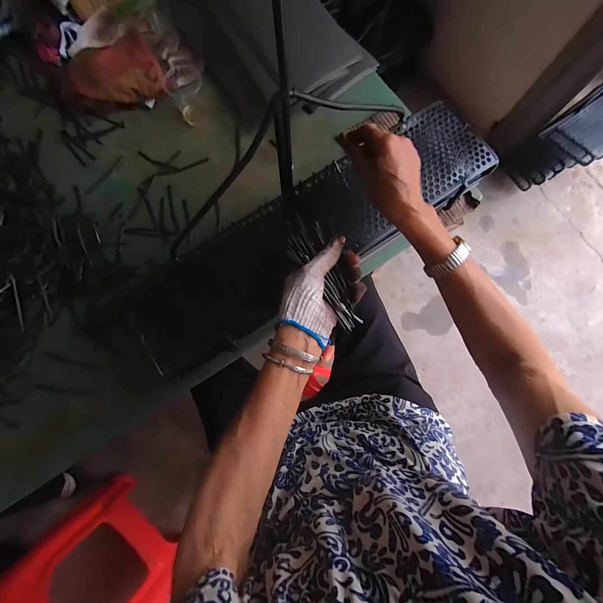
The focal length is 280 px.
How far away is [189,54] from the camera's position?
572 mm

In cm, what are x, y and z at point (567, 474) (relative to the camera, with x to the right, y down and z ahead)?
(20.1, 13.1, 21.4)

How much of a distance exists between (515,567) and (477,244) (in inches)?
47.76

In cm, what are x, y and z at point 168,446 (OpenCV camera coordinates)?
(-52.0, 56.5, 110.2)

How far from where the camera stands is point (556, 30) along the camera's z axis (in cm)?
99.7

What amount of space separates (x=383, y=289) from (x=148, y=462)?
1117 millimetres

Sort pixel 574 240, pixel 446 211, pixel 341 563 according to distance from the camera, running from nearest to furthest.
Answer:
1. pixel 341 563
2. pixel 446 211
3. pixel 574 240

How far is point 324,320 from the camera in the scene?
30.7cm

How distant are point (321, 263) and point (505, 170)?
1254 mm

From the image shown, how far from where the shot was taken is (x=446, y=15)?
3.854ft

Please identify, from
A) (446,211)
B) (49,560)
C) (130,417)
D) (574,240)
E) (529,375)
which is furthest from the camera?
(574,240)

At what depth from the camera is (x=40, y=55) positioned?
21.76 inches

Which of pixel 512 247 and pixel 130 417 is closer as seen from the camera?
pixel 130 417

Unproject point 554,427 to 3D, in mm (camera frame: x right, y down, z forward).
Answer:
(211, 105, 236)

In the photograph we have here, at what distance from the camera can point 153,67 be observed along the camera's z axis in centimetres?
53.8

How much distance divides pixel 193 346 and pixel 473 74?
1.65m

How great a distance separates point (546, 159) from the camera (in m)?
1.02

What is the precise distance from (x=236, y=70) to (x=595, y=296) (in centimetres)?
148.5

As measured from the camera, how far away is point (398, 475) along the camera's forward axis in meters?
0.31

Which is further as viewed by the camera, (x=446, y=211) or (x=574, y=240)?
(x=574, y=240)

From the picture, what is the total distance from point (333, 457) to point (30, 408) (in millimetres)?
496

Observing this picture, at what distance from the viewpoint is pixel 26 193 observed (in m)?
0.51

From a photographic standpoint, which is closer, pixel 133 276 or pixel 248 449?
pixel 248 449
